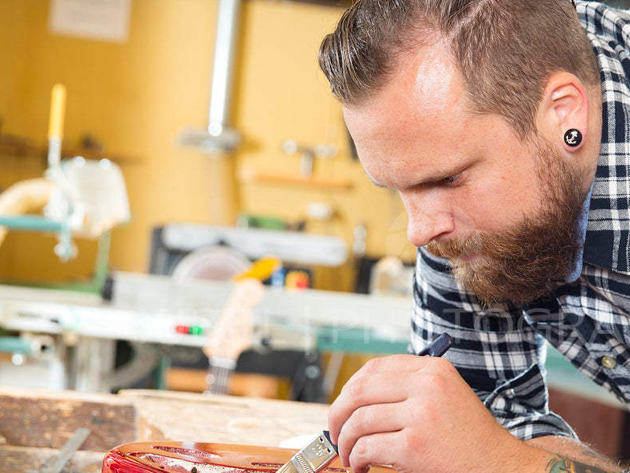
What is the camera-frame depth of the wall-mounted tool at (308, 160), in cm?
546.9
